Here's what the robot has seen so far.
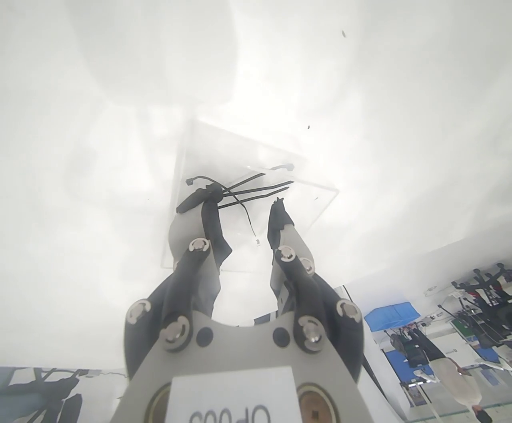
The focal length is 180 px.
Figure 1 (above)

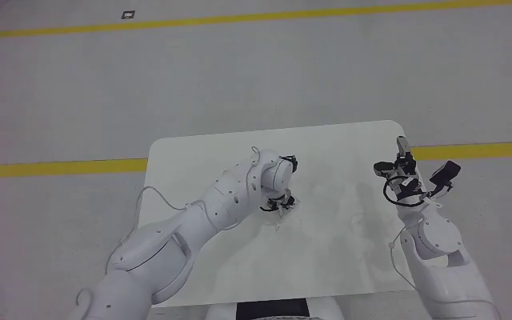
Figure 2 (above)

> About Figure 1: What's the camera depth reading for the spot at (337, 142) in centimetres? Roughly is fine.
14cm.
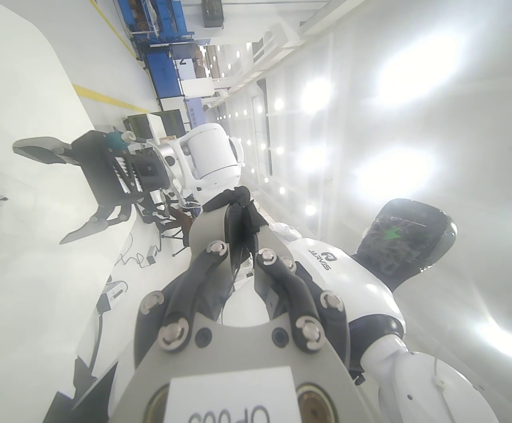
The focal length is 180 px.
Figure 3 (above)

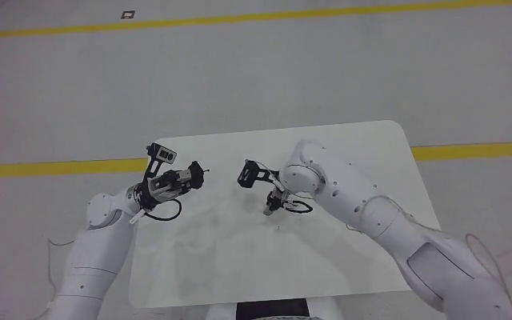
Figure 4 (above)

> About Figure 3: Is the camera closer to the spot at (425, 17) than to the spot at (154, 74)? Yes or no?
Yes.
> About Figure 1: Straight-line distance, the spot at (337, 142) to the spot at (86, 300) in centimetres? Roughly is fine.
31cm.
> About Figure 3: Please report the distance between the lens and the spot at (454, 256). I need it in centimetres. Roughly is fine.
272cm.
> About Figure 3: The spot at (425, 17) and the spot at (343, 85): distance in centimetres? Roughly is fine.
138cm.
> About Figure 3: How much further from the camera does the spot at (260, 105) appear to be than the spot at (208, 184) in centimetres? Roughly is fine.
628cm.
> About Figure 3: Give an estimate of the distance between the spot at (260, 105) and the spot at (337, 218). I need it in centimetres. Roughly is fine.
483cm.
